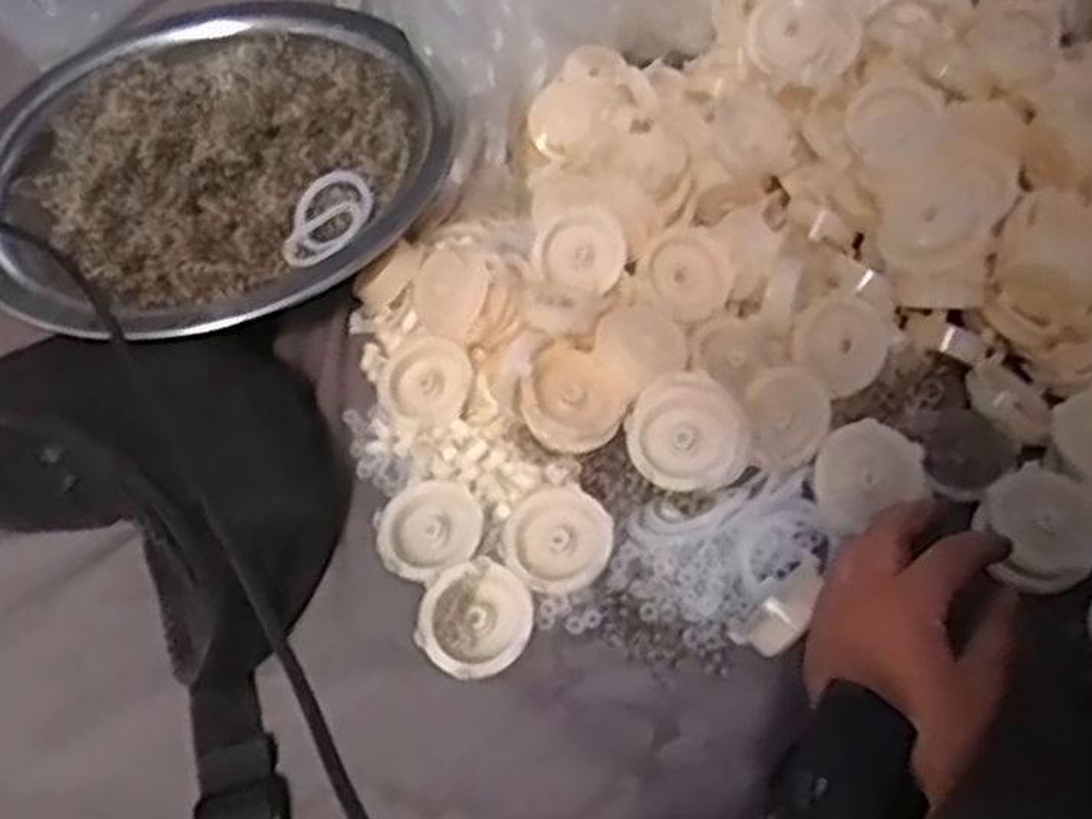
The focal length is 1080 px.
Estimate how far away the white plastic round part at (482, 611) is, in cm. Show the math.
Endpoints: (476, 558), (476, 680)
Real size ~ 5.8 cm
Size in the image = 680 - 558 = 122 px
Distance from the camera = focal length * real size / size in the image = 1080 * 5.8 / 122 = 51.3 cm
